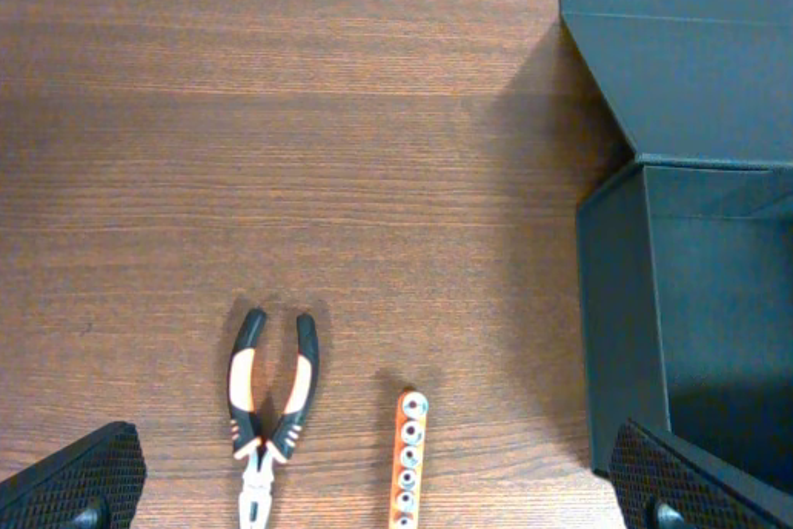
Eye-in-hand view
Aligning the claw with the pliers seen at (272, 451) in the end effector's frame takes 6 cm left and 16 cm down.
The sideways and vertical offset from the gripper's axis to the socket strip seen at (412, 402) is 2 cm right and 14 cm down.
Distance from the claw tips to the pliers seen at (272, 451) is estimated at 23 cm.
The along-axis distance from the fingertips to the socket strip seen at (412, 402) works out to 17 cm.
